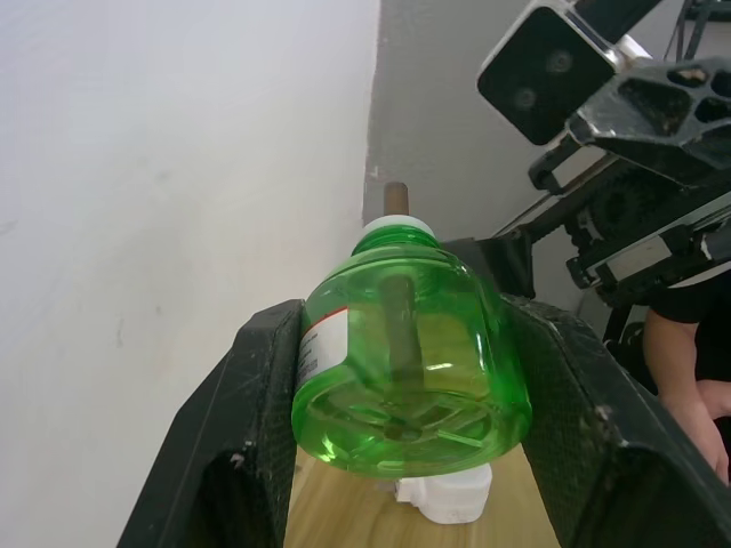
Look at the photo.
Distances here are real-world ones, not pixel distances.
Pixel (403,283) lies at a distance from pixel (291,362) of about 2.4 cm.
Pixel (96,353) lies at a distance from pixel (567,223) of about 21.1 cm.
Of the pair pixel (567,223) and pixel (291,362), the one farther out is pixel (567,223).
